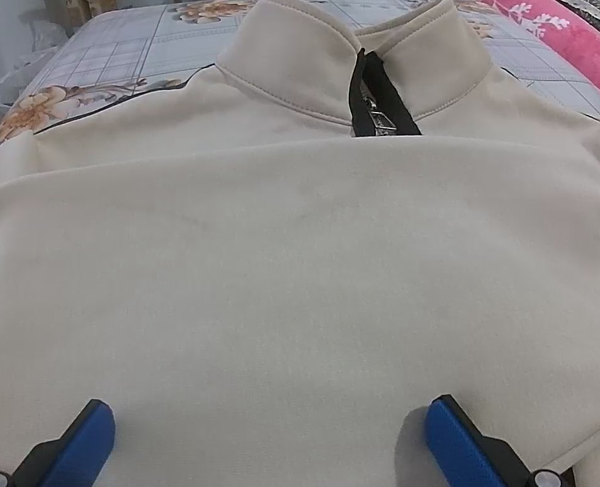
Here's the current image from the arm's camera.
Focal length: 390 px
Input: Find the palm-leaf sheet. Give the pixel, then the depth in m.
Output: not in the image
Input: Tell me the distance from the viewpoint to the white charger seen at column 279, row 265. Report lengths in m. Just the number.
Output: can't see any white charger
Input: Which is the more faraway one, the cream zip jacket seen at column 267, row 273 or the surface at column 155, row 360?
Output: cream zip jacket seen at column 267, row 273
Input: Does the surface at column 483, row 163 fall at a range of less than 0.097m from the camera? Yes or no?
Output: no
